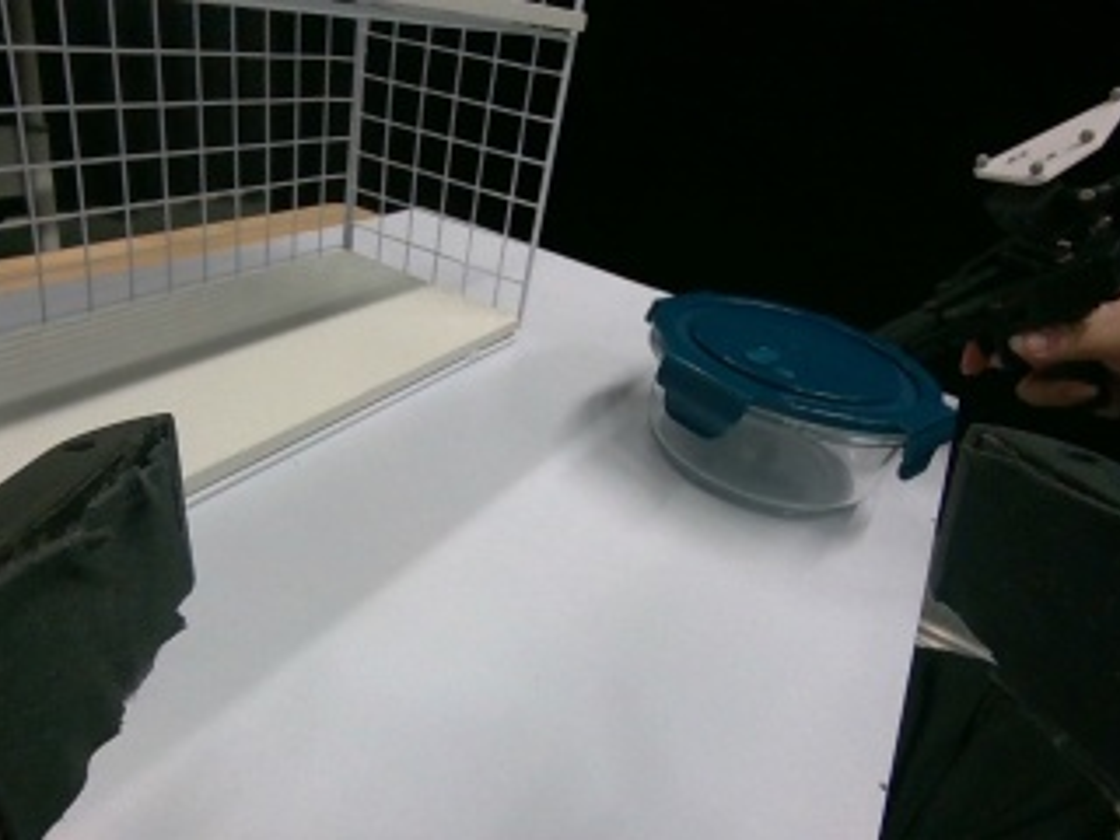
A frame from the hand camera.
is the container thinner than 0.17m across

yep

How far away does the container sit from the point where this was shot? In m, please.

approximately 0.331m

